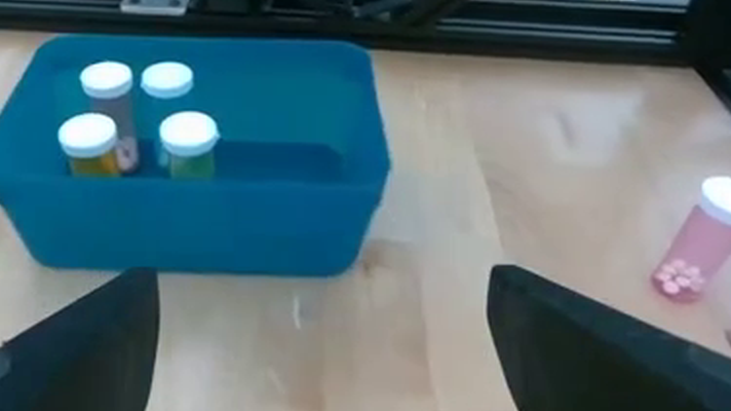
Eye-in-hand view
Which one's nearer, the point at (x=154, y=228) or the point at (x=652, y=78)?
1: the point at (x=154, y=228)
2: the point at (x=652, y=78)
1

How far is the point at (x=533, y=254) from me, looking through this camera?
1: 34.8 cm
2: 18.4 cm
1

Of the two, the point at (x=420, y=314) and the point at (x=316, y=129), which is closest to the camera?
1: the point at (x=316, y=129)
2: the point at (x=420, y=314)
2

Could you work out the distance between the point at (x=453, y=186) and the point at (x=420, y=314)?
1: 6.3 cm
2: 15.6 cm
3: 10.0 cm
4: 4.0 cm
3

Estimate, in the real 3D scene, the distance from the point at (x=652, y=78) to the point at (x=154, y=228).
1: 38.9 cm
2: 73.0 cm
1

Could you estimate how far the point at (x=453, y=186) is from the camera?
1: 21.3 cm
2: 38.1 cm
2

